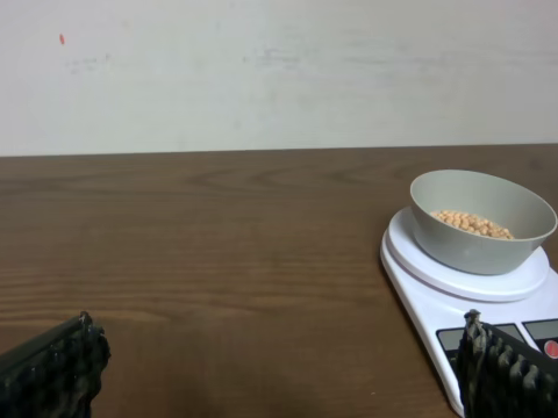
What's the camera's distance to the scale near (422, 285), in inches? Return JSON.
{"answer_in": 12.5}

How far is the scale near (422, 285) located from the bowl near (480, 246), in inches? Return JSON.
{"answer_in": 2.3}

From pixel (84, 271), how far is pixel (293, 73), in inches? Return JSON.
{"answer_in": 15.5}

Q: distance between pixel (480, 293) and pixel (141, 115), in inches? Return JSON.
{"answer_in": 19.8}

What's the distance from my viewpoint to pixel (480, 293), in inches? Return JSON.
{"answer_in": 11.8}

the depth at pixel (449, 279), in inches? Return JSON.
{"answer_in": 12.1}

